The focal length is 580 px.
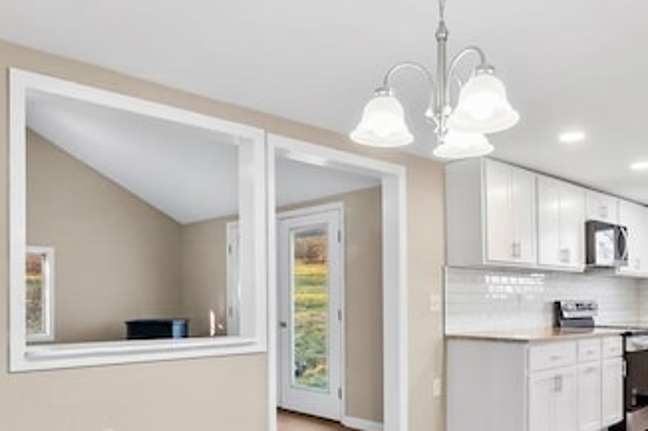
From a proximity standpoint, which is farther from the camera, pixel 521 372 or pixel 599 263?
pixel 599 263

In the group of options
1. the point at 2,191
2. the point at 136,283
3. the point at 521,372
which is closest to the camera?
the point at 2,191

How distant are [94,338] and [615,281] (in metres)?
5.78

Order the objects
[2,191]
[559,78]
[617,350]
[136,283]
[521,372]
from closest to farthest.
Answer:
[2,191] < [559,78] < [521,372] < [617,350] < [136,283]

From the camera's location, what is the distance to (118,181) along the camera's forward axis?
6530mm

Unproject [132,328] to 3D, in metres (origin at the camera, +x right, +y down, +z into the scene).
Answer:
(-1.91, 1.14, 5.64)

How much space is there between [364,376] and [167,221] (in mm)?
3178

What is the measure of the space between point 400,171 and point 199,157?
212 cm

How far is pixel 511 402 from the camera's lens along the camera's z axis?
12.5 feet

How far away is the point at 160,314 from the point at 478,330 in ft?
12.6

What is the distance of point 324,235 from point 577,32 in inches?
141

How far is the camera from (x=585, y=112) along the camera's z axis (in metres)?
3.37

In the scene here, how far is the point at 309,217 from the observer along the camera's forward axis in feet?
19.3

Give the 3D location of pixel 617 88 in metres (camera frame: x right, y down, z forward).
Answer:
(1.43, -0.60, 3.01)

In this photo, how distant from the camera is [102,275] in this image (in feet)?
20.6

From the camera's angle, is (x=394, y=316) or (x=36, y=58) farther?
(x=394, y=316)

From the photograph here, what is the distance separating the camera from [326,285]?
5.67m

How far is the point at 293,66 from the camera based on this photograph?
8.91ft

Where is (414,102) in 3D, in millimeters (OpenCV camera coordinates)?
(456, -555, 3110)

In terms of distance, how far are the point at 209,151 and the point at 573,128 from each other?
295 centimetres

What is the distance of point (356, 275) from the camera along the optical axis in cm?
535

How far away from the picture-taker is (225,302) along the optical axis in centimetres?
636

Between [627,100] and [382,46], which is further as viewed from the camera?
[627,100]
